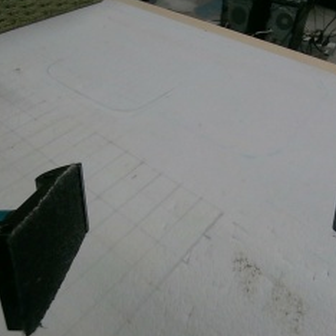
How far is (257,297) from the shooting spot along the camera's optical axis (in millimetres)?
179

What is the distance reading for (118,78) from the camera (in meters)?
0.350

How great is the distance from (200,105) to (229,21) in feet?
4.910

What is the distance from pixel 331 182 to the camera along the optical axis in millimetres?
243

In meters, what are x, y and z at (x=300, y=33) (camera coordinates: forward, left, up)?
(1.671, -0.726, 0.733)

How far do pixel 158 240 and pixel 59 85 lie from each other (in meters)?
0.220

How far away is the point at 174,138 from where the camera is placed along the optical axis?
0.914ft

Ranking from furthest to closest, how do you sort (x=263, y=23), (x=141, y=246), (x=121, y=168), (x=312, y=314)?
(x=263, y=23), (x=121, y=168), (x=141, y=246), (x=312, y=314)

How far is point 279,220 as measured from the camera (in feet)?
0.713

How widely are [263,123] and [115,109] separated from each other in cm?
14.4

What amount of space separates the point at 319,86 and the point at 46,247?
0.355 metres

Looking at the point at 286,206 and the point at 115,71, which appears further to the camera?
the point at 115,71

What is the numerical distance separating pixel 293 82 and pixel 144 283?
0.925 feet

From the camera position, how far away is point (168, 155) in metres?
0.263

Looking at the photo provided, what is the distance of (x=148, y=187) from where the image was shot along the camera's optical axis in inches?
9.35

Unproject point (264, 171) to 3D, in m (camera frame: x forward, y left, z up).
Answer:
(0.251, -0.079, -0.003)

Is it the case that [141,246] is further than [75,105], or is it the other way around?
[75,105]

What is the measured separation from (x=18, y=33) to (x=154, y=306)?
417 millimetres

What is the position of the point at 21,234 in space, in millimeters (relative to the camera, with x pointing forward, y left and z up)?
(65, 30, -14)

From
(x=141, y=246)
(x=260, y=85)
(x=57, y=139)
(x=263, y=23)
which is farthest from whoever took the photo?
(x=263, y=23)

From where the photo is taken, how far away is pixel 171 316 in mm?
171

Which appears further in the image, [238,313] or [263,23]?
[263,23]

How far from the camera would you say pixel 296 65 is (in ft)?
1.245
